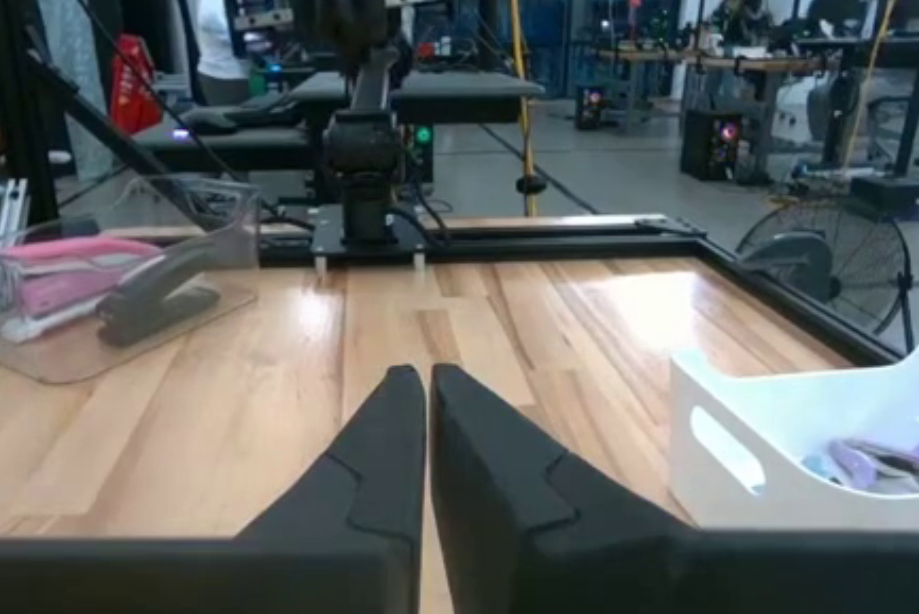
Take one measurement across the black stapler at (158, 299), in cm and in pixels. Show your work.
Physical size ≈ 5.4 cm
Edges: (144, 269), (171, 324)
Size in the image = √((171 - 144)² + (324 - 269)²) = 61 px
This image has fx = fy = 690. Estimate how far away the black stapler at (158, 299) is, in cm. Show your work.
Depth = focal length × physical size / size in the image = 690 × 5.4 / 61 = 61.1 cm
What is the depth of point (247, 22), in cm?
56.4
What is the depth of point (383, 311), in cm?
64.0
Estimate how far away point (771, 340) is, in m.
0.561
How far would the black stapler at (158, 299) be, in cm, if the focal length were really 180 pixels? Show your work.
Depth = focal length × physical size / size in the image = 180 × 5.4 / 61 = 15.9 cm
